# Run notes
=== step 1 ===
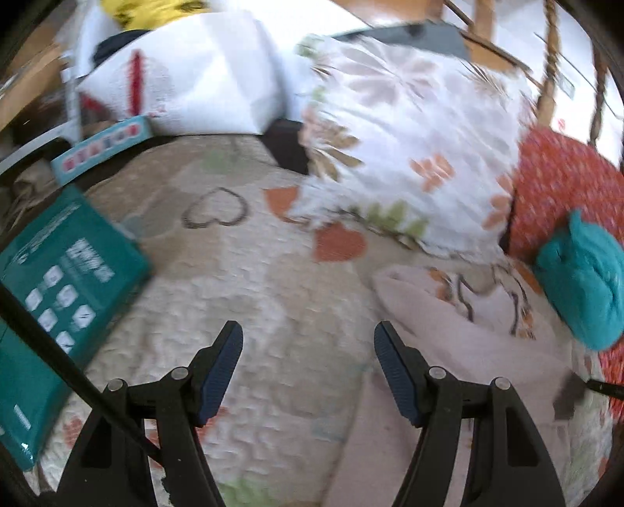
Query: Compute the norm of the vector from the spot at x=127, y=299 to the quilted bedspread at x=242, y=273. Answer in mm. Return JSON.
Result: {"estimate_mm": 144}
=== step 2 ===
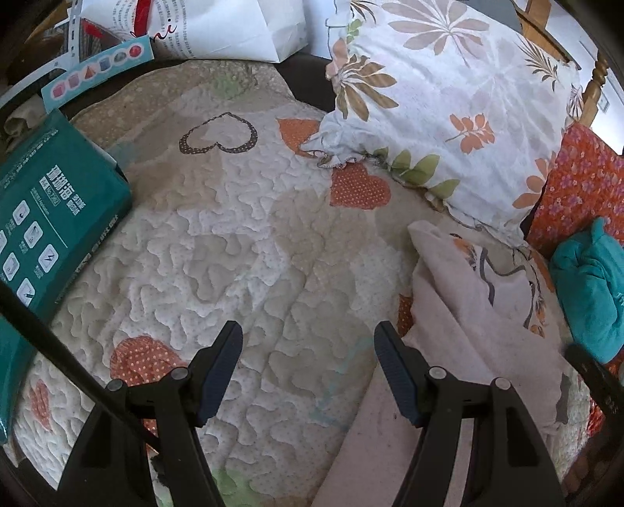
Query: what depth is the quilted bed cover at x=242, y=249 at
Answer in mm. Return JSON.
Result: {"estimate_mm": 205}
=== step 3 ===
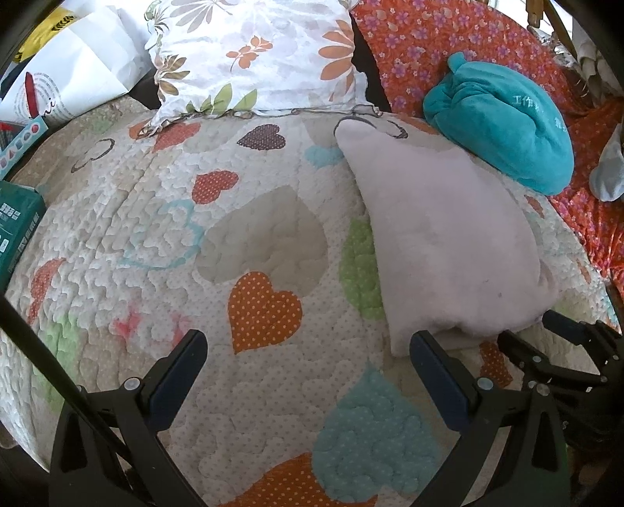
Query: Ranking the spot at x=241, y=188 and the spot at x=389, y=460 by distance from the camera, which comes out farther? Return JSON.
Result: {"estimate": "spot at x=241, y=188"}
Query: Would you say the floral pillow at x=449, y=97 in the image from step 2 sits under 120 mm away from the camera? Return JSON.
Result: {"estimate": false}
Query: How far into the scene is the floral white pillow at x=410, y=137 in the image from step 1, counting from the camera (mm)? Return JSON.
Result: {"estimate_mm": 322}
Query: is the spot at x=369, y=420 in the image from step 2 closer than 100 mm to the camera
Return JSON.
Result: {"estimate": false}
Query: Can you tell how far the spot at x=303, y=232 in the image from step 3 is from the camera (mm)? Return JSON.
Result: {"estimate_mm": 207}
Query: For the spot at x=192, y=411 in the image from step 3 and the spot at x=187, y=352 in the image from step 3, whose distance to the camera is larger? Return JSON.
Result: {"estimate": "spot at x=192, y=411 in the image from step 3"}
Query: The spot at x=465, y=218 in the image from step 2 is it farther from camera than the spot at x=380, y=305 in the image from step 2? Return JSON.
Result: {"estimate": true}
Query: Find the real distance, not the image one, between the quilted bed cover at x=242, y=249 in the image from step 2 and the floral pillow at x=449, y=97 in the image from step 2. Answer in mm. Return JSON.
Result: {"estimate_mm": 335}
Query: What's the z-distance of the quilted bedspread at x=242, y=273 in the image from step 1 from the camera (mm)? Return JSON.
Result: {"estimate_mm": 284}
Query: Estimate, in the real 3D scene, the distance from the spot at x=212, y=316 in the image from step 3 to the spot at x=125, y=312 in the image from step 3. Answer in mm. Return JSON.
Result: {"estimate_mm": 78}
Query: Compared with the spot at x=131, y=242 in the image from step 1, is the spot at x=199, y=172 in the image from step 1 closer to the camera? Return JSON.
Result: {"estimate": false}
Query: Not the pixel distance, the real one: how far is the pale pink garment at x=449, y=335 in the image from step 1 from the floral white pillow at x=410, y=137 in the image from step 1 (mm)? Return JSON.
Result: {"estimate_mm": 301}
